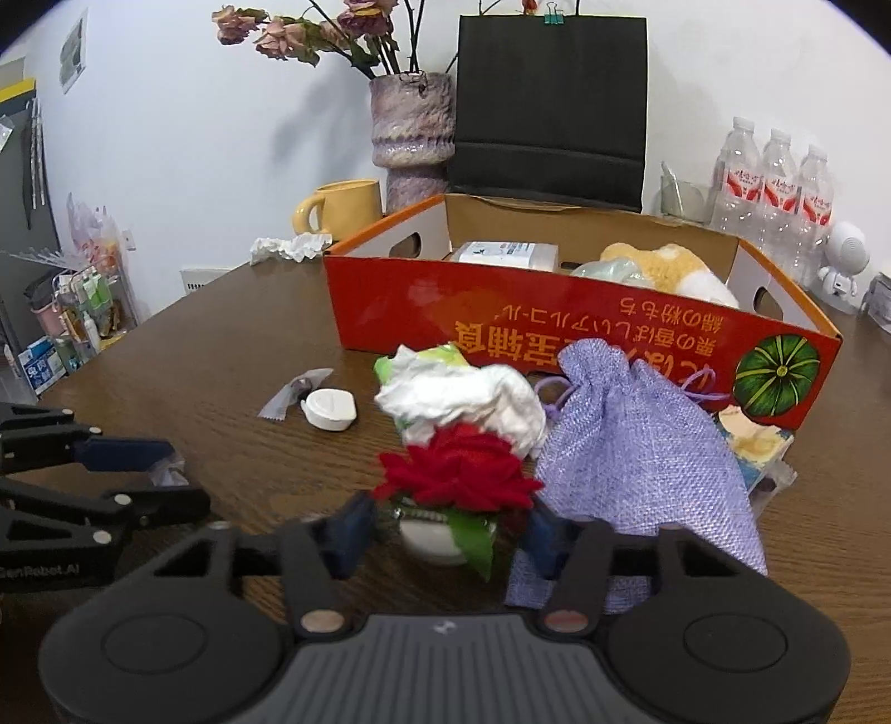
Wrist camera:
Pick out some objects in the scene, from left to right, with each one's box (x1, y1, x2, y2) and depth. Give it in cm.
1. clear plastic wrapper: [148, 452, 189, 487], 18.0 cm
2. white crumpled tissue: [249, 233, 332, 266], 48.0 cm
3. clear plastic wrapper: [258, 368, 334, 422], 24.4 cm
4. yellow mug: [292, 179, 383, 241], 51.2 cm
5. red cardboard box: [324, 194, 841, 429], 24.2 cm
6. stone flower vase: [370, 72, 455, 213], 48.2 cm
7. white crumpled tissue: [375, 346, 547, 458], 13.8 cm
8. black paper bag: [449, 16, 648, 212], 41.9 cm
9. purple drawstring pouch: [506, 339, 766, 612], 15.6 cm
10. clear plastic wrapper: [571, 257, 655, 288], 25.2 cm
11. clear plastic bottle: [705, 130, 733, 224], 44.0 cm
12. clear plastic bottle: [711, 117, 762, 243], 43.3 cm

